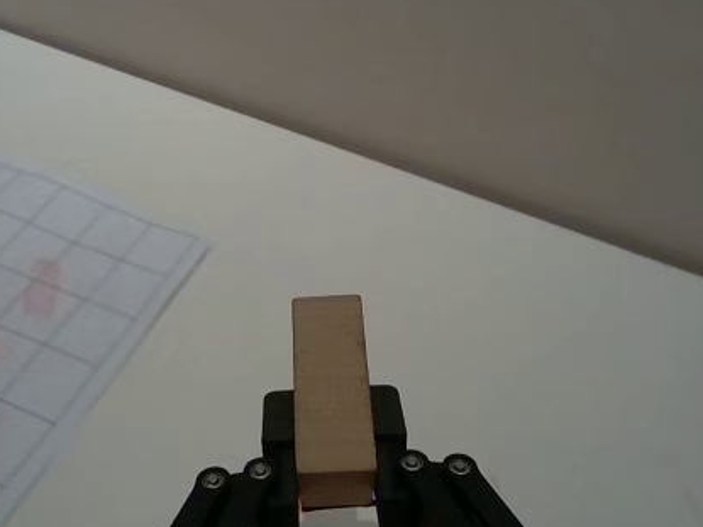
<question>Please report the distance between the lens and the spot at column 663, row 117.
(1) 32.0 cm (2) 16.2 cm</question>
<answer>(1)</answer>
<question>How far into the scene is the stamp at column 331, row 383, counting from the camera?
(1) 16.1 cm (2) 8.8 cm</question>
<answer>(1)</answer>
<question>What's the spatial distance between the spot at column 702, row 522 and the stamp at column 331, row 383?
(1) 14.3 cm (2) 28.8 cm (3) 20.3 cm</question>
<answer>(3)</answer>
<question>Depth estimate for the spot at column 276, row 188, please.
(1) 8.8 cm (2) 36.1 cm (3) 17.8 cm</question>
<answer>(2)</answer>
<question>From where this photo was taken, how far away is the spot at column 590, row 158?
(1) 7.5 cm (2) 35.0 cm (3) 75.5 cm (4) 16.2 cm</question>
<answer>(2)</answer>
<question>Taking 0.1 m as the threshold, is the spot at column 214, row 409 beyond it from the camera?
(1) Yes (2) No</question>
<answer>(1)</answer>
